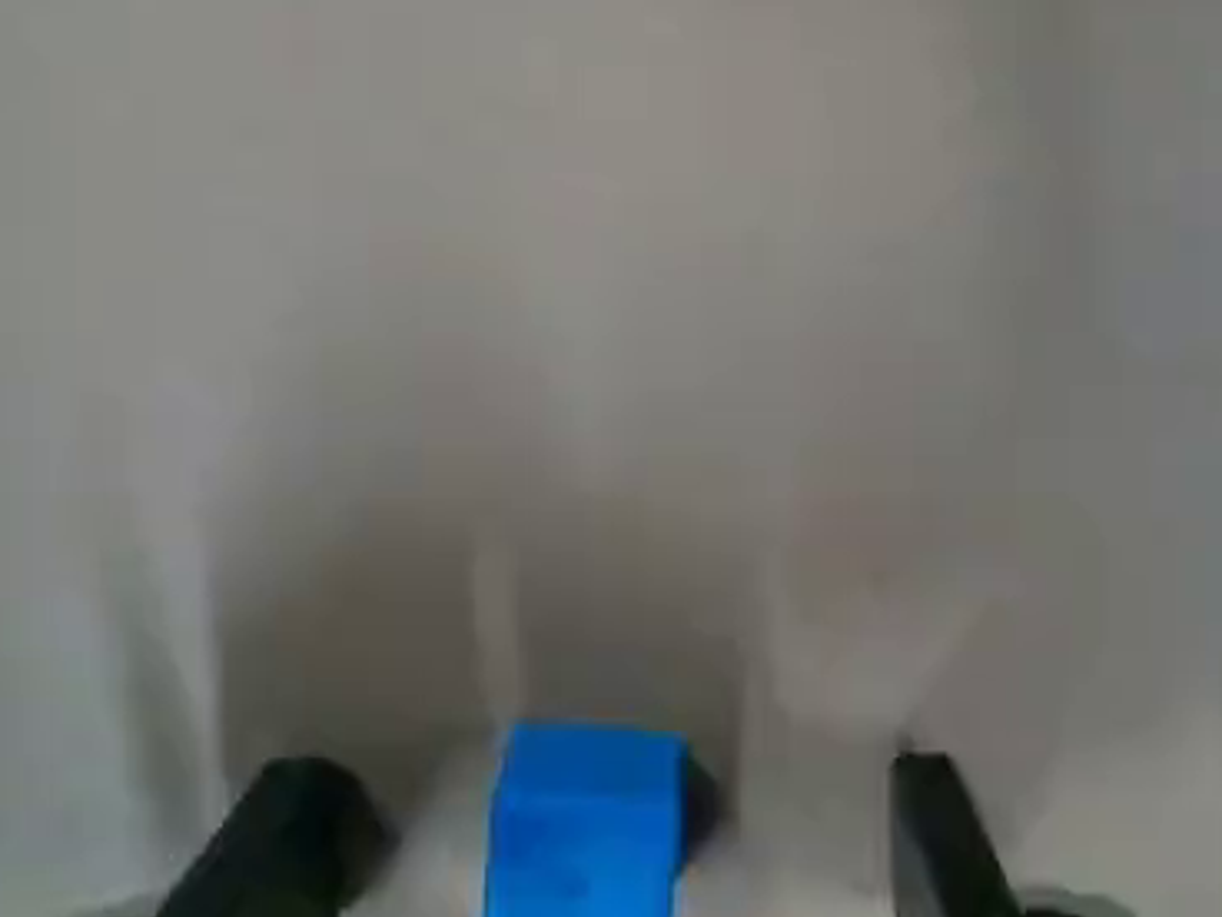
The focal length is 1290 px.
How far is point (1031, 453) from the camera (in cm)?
15.2
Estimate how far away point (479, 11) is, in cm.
14.4
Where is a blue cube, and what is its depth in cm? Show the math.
Pixel: (586, 855)
Edges: (488, 844), (680, 862)
Apparent size = √((680 - 488)² + (862 - 844)²) = 193 px
True size ≈ 2.0 cm
Distance from the camera = focal length · true size / apparent size = 1290 · 2.0 / 193 = 13.4 cm
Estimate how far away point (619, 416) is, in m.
0.149
